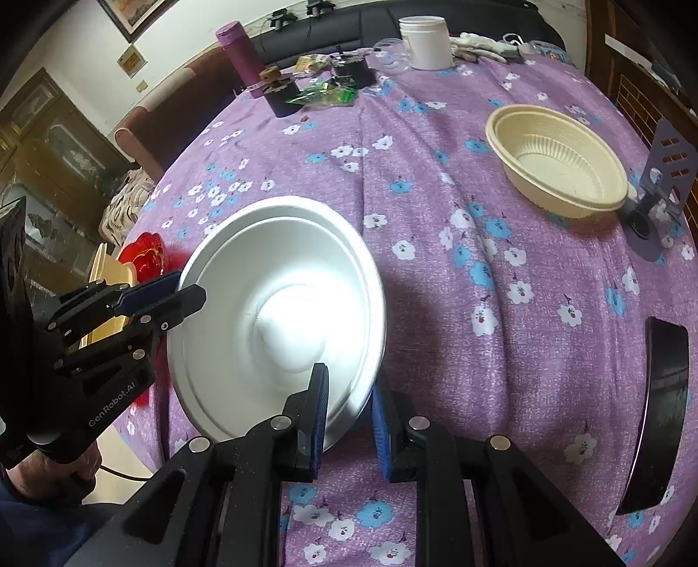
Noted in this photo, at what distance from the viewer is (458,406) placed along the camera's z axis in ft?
0.460

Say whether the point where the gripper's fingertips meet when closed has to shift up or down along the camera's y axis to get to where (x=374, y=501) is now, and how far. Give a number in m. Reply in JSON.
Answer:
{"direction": "down", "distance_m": 0.089}

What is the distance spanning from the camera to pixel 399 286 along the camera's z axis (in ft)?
0.623

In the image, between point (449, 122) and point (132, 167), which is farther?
point (132, 167)

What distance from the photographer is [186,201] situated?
34.0 centimetres

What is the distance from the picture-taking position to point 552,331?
0.462 feet

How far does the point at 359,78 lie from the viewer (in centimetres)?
32.4

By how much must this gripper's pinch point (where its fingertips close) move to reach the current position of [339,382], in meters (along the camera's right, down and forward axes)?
(-0.004, 0.009, 0.014)

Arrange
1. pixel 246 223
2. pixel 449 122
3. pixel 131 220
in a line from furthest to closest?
pixel 131 220 > pixel 449 122 > pixel 246 223

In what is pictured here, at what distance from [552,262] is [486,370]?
0.113 metres

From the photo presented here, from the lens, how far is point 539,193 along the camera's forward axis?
0.150m

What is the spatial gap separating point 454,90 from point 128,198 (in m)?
2.311

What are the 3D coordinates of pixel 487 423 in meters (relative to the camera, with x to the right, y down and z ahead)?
(0.074, 0.064, 0.115)

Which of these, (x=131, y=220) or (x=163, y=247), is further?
(x=131, y=220)

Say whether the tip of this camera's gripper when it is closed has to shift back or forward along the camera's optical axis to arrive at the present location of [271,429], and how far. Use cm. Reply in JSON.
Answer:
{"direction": "back", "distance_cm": 5.3}

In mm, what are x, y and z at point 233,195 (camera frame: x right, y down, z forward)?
(-142, -134, 303)

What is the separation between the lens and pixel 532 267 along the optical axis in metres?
0.163

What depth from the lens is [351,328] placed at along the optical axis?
0.503ft

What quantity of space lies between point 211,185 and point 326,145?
0.184 meters

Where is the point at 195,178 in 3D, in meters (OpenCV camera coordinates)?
(-0.246, -0.201, 0.359)

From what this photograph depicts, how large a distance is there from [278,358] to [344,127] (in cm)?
29.1

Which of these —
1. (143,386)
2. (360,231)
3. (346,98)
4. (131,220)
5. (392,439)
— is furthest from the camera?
(131,220)

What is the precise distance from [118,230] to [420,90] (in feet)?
8.312

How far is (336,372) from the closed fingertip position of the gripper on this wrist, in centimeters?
2.3

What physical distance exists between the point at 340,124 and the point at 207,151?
26.7cm

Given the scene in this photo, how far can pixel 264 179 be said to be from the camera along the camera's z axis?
0.293 meters

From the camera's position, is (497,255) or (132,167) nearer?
(497,255)
